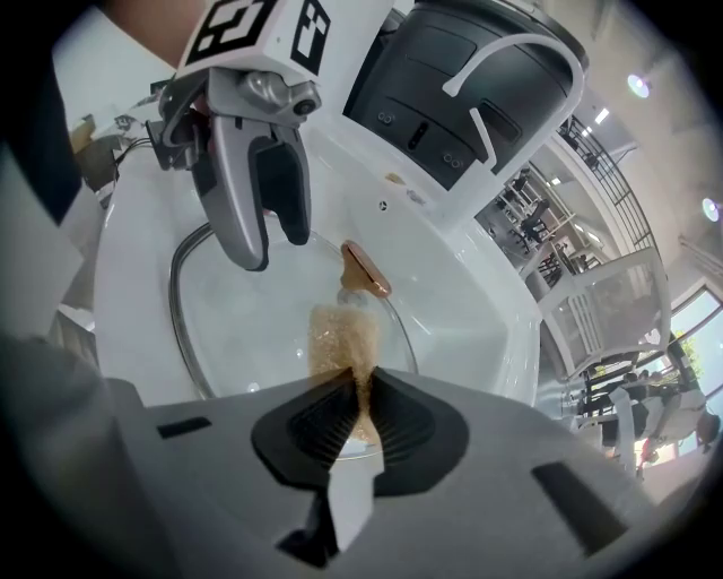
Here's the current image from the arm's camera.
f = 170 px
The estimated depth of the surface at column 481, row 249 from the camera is 26.0 cm.
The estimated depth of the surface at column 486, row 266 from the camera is 24.8 cm.
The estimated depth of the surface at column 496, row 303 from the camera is 22.1 cm.
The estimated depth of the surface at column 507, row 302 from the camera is 22.9 cm.
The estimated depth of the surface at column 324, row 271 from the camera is 32.3 cm.
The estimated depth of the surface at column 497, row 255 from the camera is 26.5 cm.
